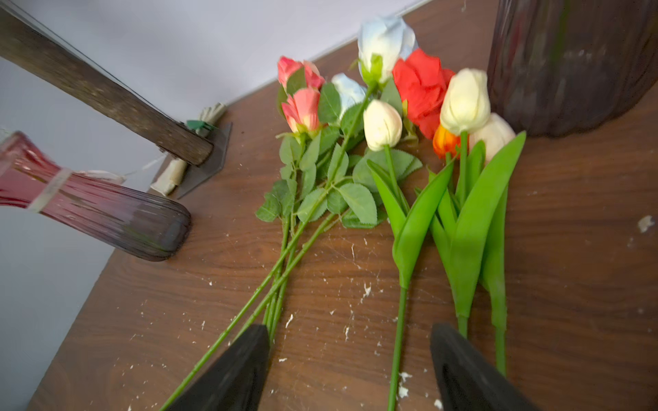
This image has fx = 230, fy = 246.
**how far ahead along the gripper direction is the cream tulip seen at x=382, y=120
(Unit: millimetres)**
169 millimetres

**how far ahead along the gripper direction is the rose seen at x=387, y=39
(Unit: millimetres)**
236 millimetres

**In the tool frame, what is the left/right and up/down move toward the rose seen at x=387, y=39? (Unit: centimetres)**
right by 4.5 centimetres, up by 12.8 centimetres

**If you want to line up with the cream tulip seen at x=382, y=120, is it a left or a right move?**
right

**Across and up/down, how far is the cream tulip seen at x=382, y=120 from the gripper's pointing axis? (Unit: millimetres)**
right by 35 millimetres, up by 58 millimetres

